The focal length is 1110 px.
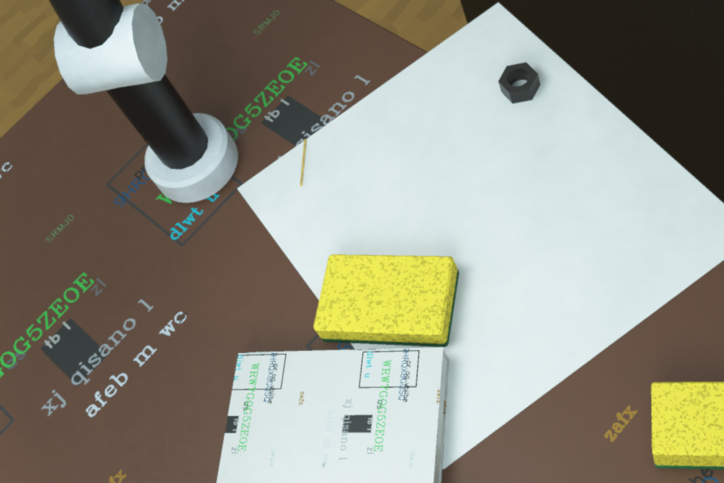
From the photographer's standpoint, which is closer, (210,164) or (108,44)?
(108,44)

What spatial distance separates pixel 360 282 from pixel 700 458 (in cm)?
31.3

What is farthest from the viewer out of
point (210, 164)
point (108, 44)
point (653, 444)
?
point (210, 164)

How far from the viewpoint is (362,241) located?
100.1 cm

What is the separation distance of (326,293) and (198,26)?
1.319 feet

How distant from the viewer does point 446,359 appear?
91.4 centimetres

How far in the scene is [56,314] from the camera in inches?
41.75

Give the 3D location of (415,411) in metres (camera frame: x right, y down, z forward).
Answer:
(0.042, 0.135, 0.876)

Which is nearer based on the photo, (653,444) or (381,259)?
(653,444)

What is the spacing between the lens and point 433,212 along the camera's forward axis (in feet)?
3.263

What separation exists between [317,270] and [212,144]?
171mm

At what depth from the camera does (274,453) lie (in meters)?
0.893

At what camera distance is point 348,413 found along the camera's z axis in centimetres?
89.2

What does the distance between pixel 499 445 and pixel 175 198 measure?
409 mm

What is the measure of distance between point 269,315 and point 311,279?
0.163ft

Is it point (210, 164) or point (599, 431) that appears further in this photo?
point (210, 164)

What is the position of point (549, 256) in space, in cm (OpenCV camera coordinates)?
(15.9, 1.2, 93.9)

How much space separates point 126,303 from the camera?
1.043 metres

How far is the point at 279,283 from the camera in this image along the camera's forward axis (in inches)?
39.55

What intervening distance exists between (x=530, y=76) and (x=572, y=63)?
0.607 metres

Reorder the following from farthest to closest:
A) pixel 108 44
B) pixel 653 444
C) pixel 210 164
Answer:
pixel 210 164
pixel 108 44
pixel 653 444

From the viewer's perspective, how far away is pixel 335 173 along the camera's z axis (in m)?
1.048

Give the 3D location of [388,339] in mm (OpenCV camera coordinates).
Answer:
(22, 83, 930)
